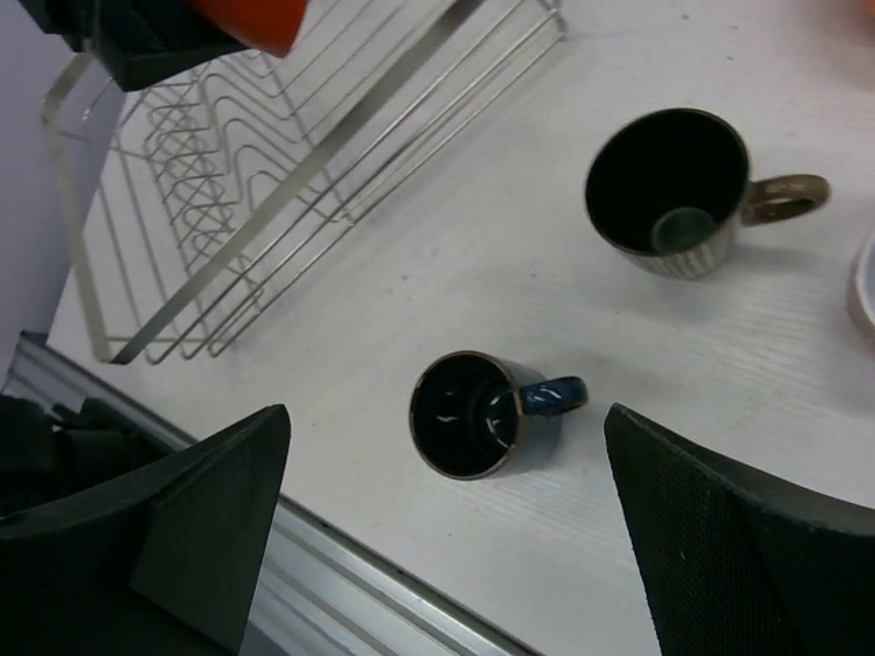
<question>Relative to the blue handle, does the gripper go away from or toward it when sliding slightly left in the camera's view?</question>
<answer>away from</answer>
<question>Cutting away the image from the bottom up, is the orange mug @ (265, 26) gone before the blue handle?</question>
<answer>no</answer>
